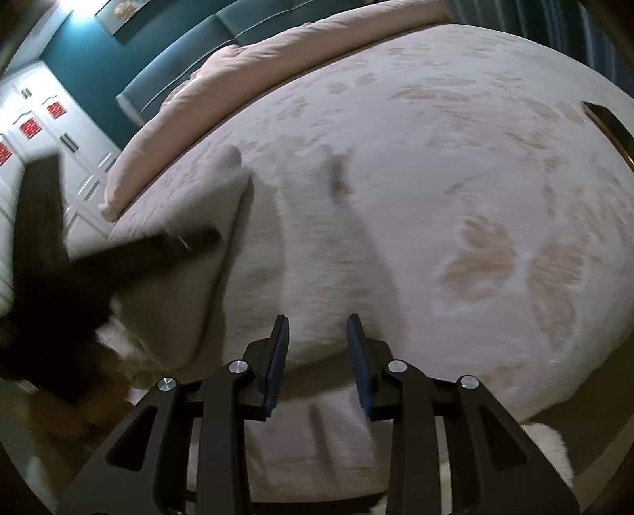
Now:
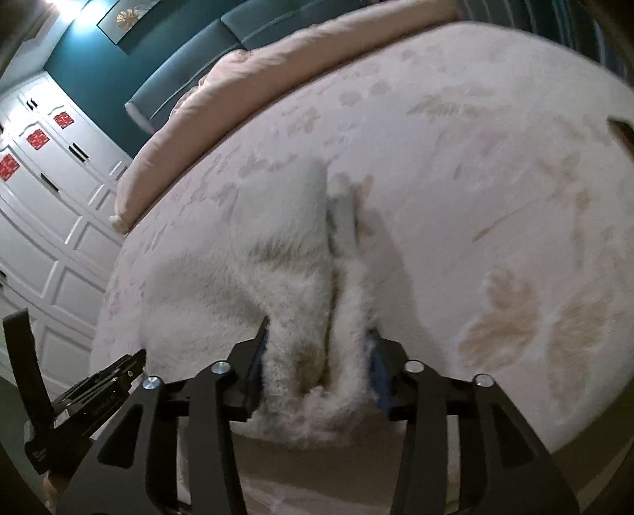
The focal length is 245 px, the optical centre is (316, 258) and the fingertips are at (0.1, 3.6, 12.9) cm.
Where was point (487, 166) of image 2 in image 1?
[462, 137]
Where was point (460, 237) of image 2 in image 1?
[434, 191]
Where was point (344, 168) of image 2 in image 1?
[328, 142]
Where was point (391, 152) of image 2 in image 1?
[372, 129]
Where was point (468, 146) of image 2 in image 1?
[444, 123]
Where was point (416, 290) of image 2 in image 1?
[393, 234]
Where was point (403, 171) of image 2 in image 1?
[382, 143]
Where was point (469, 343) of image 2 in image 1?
[448, 277]
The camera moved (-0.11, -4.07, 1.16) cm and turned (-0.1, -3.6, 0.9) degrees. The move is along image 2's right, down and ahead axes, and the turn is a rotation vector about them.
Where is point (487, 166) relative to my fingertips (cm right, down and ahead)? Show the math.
Same point in image 1: (462, 137)
Lens distortion: too large to triangulate
Depth ≈ 17.2 cm
Right of the camera ≈ 15.7 cm
Down from the camera ≈ -8.4 cm
From the fingertips = (right, down, depth) − fingertips = (15.7, -8.4, 17.2) − (0.1, 3.6, 12.9) = (15.6, -12.0, 4.3) cm
Between the fingers? no
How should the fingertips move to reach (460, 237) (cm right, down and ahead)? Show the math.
Same point in image 1: (434, 191)
Lens distortion: too large to triangulate
Depth ≈ 15.8 cm
Right of the camera ≈ 10.6 cm
Down from the camera ≈ -1.5 cm
From the fingertips = (right, down, depth) − fingertips = (10.6, -1.5, 15.8) − (0.1, 3.6, 12.9) = (10.5, -5.1, 2.9) cm
Between the fingers? no
